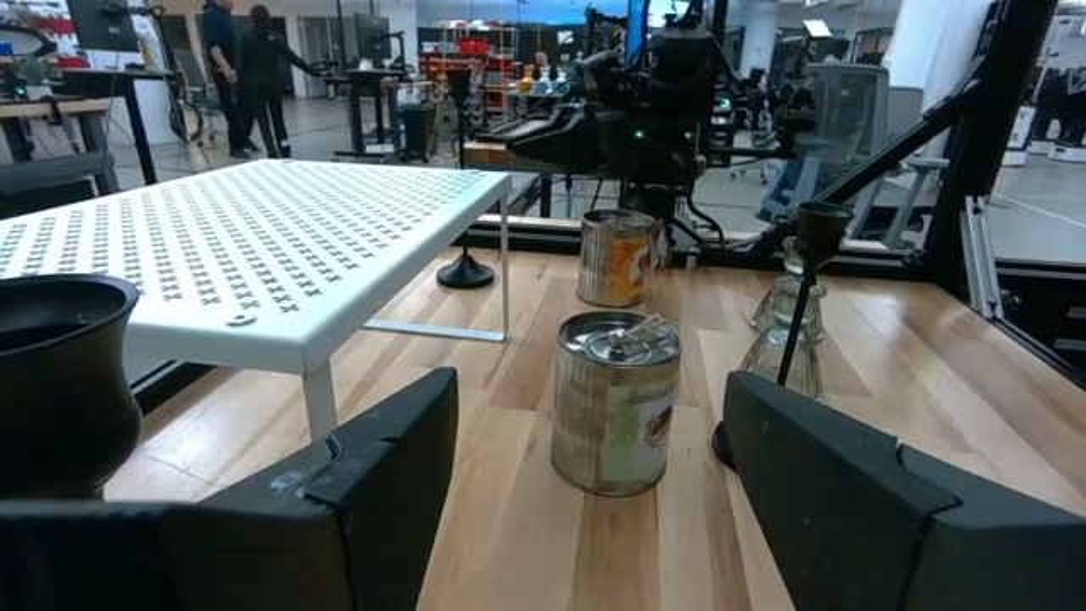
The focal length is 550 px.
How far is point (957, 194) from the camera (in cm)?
67.5
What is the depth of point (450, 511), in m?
0.31
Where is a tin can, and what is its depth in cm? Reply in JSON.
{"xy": [616, 391], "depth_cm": 30.3}
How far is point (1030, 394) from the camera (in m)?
0.45
